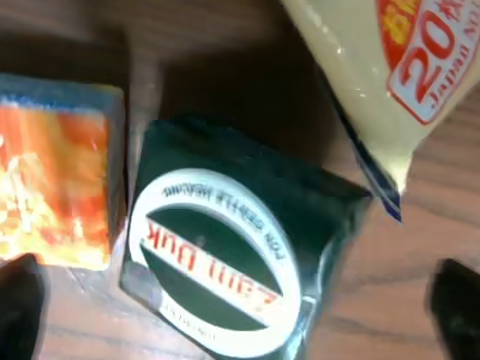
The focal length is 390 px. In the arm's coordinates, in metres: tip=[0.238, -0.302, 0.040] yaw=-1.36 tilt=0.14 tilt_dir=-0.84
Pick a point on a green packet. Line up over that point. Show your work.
Green packet: at (246, 217)
Where the gripper would land: (242, 273)
Gap right in the picture ≈ 0.002 m
Gap up in the picture ≈ 0.014 m
Picture right, in the arm's axes = (cos(yaw), sin(yaw)) = (cos(-1.36), sin(-1.36)) = (0.209, -0.978)
Picture up, in the arm's axes = (-sin(yaw), cos(yaw)) = (0.978, 0.209)
Move = gap right × picture right + gap up × picture up = 0.002 × (0.209, -0.978) + 0.014 × (0.978, 0.209) = (0.014, 0.001) m
Target = tip + move = (0.238, -0.302) + (0.014, 0.001) = (0.252, -0.301) m
Distance to move = √(0.014² + 0.001²) = 0.014 m
Lined up already (within 0.02 m)? 0.014 < 0.02, so yes
